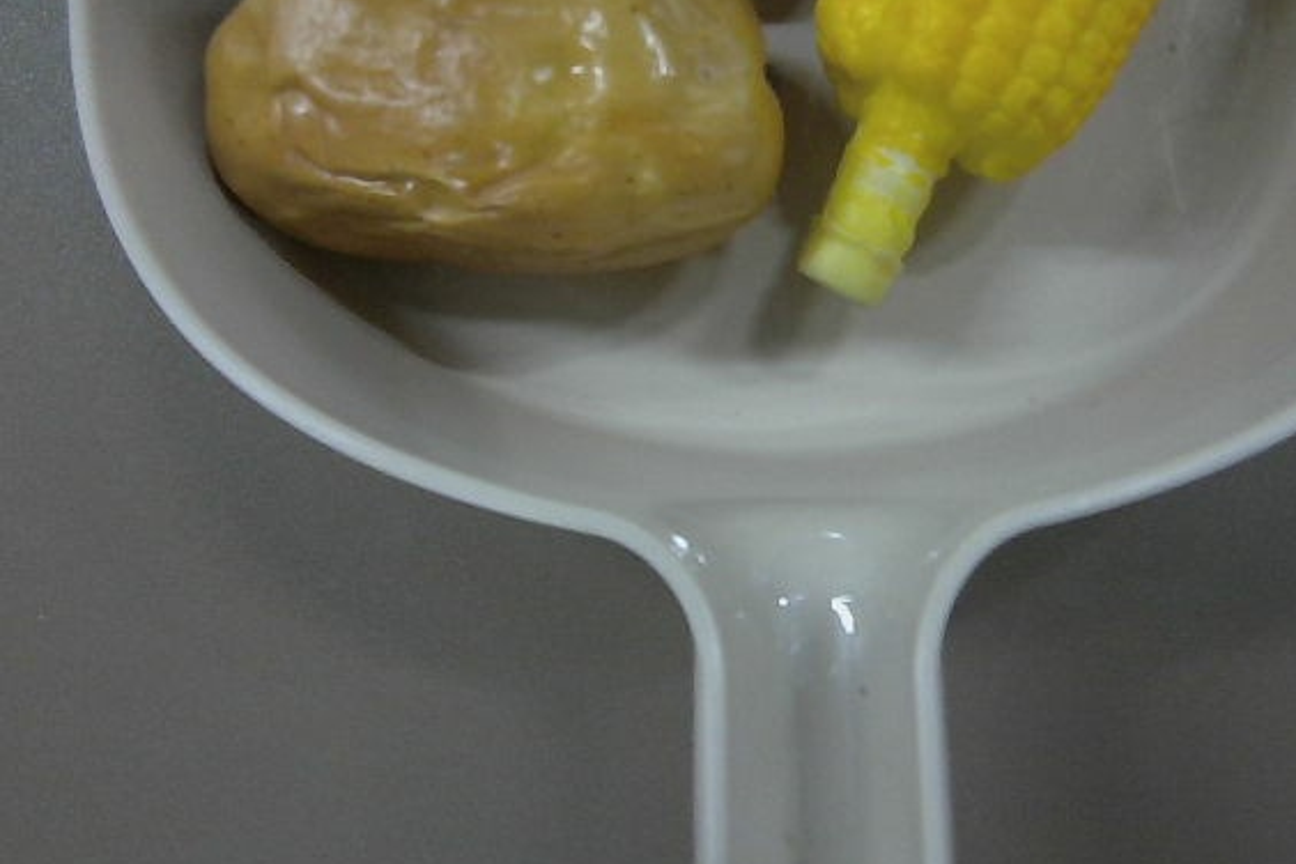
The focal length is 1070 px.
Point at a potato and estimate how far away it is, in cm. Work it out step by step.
Pixel: (472, 79)
Opposite edges: (210, 48), (780, 115)
Apparent size = sqrt((780 - 210)**2 + (115 - 48)**2) = 574 px
Actual size ~ 8.8 cm
Distance from the camera = focal length * actual size / apparent size = 1070 * 8.8 / 574 = 16.4 cm
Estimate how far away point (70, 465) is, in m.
0.210
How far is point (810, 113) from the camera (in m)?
0.204
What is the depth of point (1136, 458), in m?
0.148
